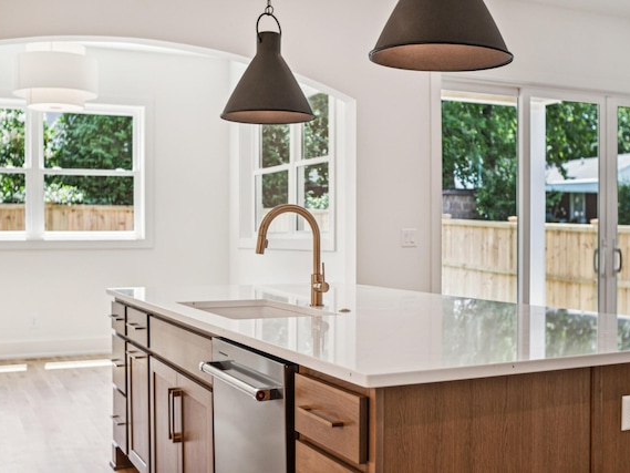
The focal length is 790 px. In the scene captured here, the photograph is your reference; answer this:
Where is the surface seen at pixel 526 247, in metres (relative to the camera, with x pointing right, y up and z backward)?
(1.45, -0.08, -5.41)

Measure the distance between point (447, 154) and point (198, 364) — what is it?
3178mm

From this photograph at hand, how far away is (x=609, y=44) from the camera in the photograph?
5570mm

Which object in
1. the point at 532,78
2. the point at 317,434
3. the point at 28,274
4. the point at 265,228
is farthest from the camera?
the point at 28,274

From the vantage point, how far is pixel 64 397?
5.48 metres

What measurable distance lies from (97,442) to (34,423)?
2.13 ft

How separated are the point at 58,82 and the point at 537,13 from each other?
336 cm

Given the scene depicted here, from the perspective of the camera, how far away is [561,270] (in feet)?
18.3

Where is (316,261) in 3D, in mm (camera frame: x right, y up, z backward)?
(4, -93, -2895)

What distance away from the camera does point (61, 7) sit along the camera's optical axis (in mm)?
4159

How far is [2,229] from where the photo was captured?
7155mm

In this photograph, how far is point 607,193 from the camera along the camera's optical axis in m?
5.68

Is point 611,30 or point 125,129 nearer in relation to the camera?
point 611,30

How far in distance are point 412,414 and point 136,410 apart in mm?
2082

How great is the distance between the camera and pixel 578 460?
1.73 m

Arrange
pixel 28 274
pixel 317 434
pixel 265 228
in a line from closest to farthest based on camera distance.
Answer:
pixel 317 434
pixel 265 228
pixel 28 274

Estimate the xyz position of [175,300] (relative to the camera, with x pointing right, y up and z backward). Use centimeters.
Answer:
(-54, -25, -305)

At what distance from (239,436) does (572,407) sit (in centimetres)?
87

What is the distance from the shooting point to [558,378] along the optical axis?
1689 millimetres

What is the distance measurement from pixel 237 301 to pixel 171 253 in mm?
4667

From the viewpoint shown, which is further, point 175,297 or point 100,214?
point 100,214

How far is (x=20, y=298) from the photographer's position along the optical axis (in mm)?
7122

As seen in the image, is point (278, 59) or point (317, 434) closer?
point (317, 434)
